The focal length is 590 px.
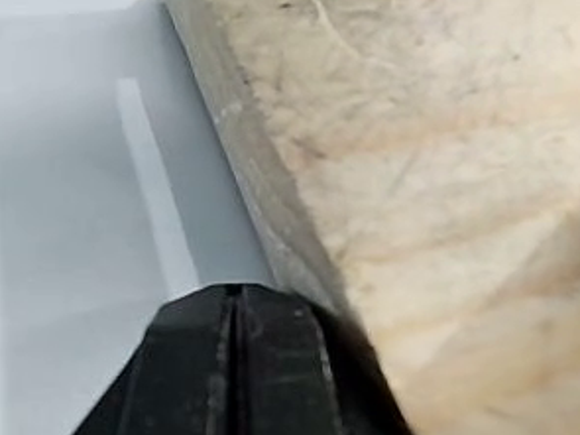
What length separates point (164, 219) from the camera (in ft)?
0.40

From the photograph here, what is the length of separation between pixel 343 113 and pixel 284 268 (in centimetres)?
2.6

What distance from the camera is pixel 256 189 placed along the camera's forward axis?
10.1 centimetres

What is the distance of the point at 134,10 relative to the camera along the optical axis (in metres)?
0.17

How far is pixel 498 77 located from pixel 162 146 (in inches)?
2.86

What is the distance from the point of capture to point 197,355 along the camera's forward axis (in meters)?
0.07

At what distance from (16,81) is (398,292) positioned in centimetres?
11.9

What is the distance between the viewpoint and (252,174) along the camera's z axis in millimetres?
102

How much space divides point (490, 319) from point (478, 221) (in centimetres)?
1.5

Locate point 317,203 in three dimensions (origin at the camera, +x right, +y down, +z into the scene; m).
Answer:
(0.004, -0.002, 0.083)

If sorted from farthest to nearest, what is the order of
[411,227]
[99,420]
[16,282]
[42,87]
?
[42,87]
[16,282]
[411,227]
[99,420]

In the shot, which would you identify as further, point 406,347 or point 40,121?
point 40,121

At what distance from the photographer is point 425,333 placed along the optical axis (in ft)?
0.24

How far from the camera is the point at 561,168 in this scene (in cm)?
9.0

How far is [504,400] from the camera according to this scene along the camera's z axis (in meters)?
0.07

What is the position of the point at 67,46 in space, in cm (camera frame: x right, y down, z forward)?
(-6.0, -4.6, 15.8)

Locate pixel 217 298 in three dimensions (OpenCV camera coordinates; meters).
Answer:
(-0.010, 0.011, 0.080)

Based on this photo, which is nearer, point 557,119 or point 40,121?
point 557,119

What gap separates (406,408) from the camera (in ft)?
0.22

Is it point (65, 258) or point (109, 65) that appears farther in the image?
point (109, 65)

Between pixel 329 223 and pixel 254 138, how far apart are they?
0.96 inches

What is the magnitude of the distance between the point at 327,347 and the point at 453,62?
0.06 metres

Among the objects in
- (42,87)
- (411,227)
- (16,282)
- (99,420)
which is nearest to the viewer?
(99,420)
